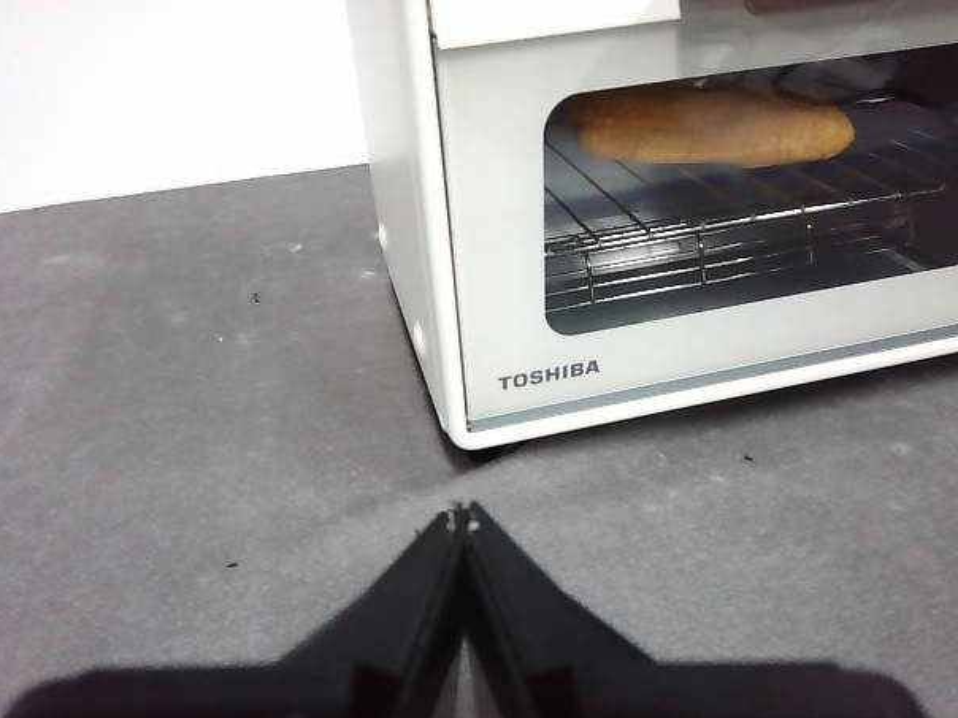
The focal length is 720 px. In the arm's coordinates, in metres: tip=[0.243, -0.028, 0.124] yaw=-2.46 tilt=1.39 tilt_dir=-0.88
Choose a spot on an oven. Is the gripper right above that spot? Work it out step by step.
Oven: at (492, 190)
Where the gripper would land: below the picture
Gap right in the picture ~ 0.011 m
Gap up in the picture ~ 0.140 m
Picture right, in the arm's axes = (cos(yaw), sin(yaw)) = (cos(-2.46), sin(-2.46)) = (-0.777, -0.630)
Picture up, in the arm's axes = (-sin(yaw), cos(yaw)) = (0.630, -0.777)
Move = gap right * picture right + gap up * picture up = 0.011 * (-0.777, -0.630) + 0.140 * (0.630, -0.777) = (0.080, -0.116) m
Goal = tip + move = (0.243, -0.028) + (0.080, -0.116) = (0.323, -0.144) m
Distance to move = sqrt(0.080**2 + (-0.116)**2) = 0.141 m
Lined up (within 0.02 m)? 0.141 >= 0.02, so no
